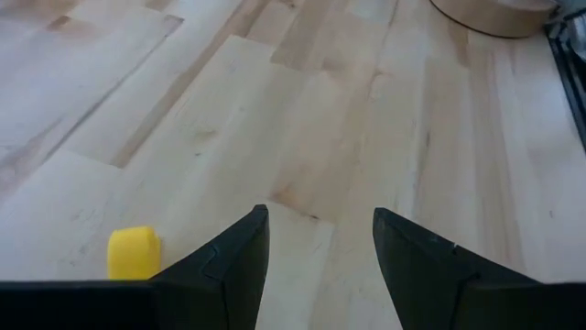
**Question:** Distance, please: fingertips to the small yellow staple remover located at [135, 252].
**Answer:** about 0.085 meters

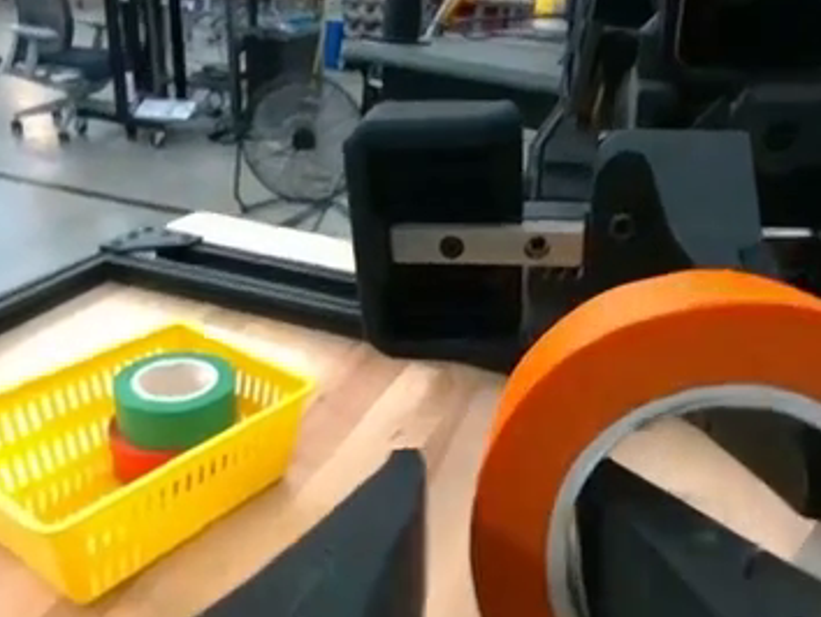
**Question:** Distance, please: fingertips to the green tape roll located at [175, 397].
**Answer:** about 0.304 meters

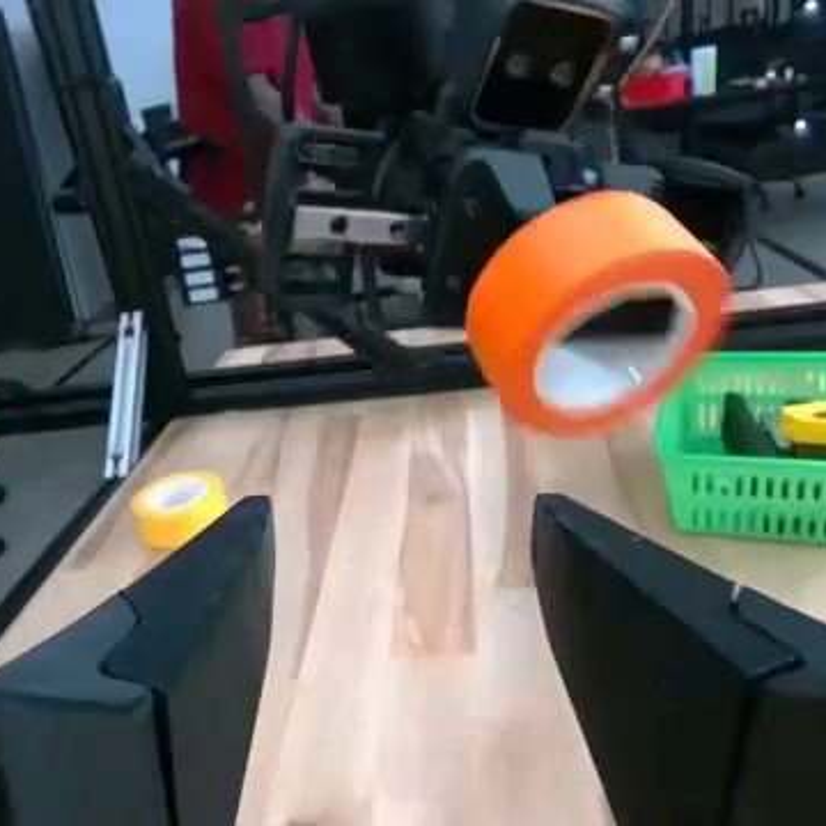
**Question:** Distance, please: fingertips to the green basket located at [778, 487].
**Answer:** about 0.344 meters

